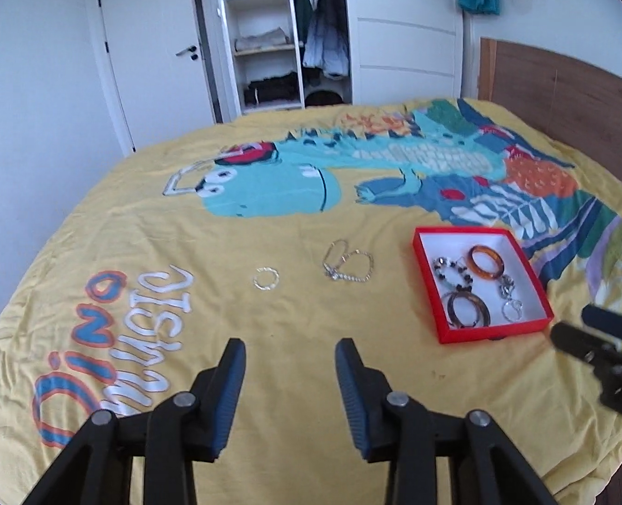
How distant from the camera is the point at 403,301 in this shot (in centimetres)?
39.4

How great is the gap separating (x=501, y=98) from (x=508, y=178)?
0.865 meters

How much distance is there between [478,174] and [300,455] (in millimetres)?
784

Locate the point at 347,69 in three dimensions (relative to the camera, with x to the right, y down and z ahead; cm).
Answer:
(22.2, -103.7, 136.5)

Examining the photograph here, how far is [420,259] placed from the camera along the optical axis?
43.2 cm

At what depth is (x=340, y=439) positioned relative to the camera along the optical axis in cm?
25.4

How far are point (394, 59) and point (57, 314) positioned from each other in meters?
1.827

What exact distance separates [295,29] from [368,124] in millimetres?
828

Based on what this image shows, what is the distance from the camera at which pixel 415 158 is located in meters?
0.748

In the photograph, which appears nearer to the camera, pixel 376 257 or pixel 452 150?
pixel 376 257

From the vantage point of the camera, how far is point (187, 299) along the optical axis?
414mm

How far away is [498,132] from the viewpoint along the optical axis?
799mm

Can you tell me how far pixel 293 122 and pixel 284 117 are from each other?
75 mm

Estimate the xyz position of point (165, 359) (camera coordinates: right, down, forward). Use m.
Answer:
(-0.195, 0.143, 0.328)

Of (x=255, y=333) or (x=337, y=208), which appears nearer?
(x=255, y=333)

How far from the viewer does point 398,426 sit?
68 mm

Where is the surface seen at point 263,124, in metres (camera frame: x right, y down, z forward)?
(-0.183, -0.518, 1.053)

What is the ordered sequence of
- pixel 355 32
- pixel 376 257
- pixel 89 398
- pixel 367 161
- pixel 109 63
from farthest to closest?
pixel 109 63, pixel 355 32, pixel 367 161, pixel 376 257, pixel 89 398

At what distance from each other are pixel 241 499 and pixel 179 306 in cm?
29.6

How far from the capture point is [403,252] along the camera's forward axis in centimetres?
46.7

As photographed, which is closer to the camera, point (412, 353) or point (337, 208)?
point (412, 353)

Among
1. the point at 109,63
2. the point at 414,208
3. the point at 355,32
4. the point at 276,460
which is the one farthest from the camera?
the point at 109,63

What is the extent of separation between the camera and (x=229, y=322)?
383mm
